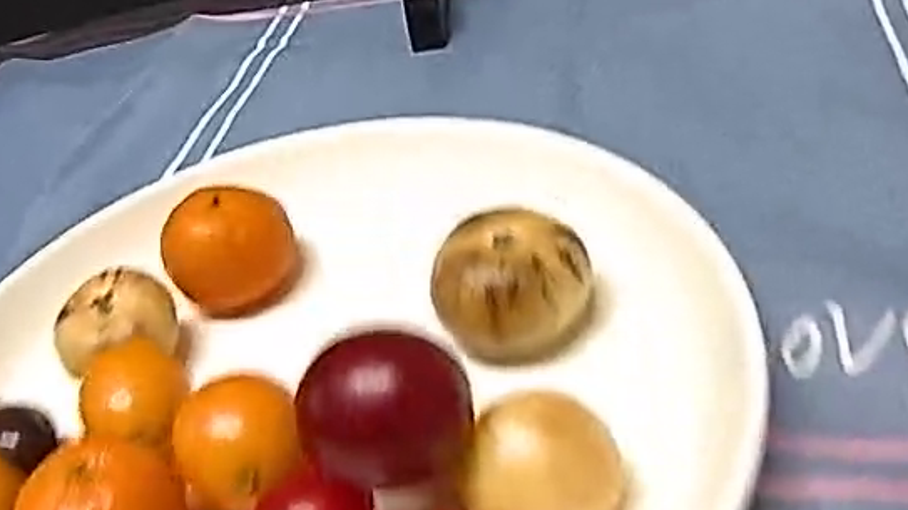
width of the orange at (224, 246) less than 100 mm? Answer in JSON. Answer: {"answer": true}
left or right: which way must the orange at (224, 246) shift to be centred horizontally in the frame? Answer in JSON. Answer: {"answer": "right"}
